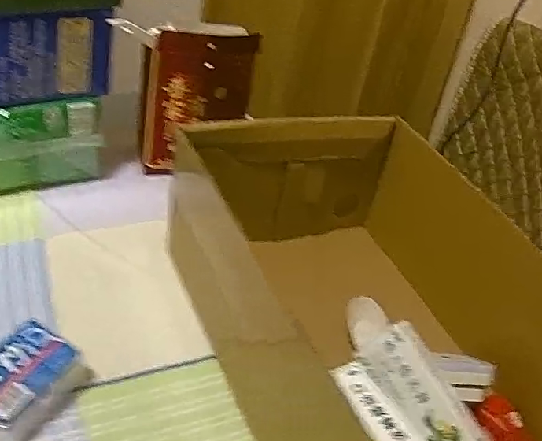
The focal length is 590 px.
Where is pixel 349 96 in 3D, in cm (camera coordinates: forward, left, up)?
(96.8, -13.1, 21.0)

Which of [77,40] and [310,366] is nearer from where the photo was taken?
[310,366]

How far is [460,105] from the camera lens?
3.100 feet

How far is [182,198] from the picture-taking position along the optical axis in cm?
46.0

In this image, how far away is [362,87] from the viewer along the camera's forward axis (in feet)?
3.176

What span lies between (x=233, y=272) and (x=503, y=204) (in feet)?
2.147

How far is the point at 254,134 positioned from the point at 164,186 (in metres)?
0.167

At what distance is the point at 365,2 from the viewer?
865mm

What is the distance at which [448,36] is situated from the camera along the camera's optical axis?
3.249 feet

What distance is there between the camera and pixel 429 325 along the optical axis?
0.507 meters

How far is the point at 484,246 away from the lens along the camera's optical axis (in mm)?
451

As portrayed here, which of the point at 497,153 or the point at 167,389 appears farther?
the point at 497,153

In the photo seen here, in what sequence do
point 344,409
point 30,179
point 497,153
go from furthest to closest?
point 497,153
point 30,179
point 344,409

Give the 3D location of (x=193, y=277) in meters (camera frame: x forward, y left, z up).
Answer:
(0.460, 0.061, -0.044)

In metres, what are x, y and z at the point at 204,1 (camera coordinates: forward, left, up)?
(0.748, 0.086, 0.295)

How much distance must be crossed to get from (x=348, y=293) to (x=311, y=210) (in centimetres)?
8.8

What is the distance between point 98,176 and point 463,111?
622 mm

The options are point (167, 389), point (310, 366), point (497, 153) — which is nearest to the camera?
point (310, 366)

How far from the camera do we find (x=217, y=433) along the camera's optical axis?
38.2 cm

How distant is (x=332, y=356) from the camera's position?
0.457 meters

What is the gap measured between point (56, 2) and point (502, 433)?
503 millimetres

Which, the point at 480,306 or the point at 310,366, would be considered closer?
the point at 310,366

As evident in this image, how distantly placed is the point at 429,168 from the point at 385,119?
0.062m
